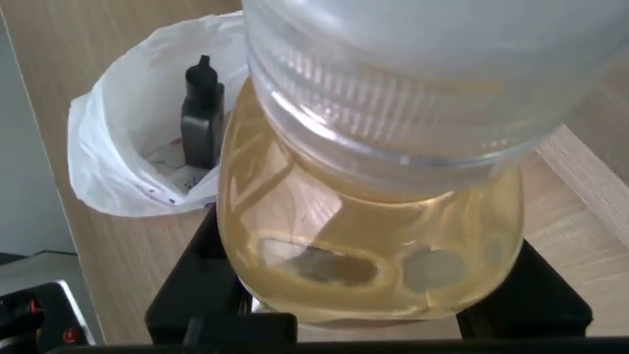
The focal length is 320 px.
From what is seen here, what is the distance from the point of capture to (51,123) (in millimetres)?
381

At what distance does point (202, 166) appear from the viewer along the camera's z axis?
0.400m

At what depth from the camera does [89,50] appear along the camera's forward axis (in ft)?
1.486

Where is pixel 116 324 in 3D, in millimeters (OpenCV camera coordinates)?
(-187, 143, 302)

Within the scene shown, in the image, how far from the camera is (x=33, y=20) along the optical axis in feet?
1.478

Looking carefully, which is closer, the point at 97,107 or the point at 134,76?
the point at 97,107

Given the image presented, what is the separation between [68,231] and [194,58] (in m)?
0.264

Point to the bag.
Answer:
[118, 156]

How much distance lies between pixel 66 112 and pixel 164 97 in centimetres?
11.7

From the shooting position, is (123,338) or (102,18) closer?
(123,338)

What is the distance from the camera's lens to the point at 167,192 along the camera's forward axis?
30.3 centimetres

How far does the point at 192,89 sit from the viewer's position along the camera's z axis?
12.61 inches

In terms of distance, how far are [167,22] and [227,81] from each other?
0.184 metres

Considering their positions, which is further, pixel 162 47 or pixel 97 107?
pixel 162 47

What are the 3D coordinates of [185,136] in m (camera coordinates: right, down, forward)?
(-0.142, -0.044, 0.355)

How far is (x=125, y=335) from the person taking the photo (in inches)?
11.78

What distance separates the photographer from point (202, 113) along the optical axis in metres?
0.340

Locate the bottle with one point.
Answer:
(382,198)

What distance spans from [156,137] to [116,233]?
0.132 m
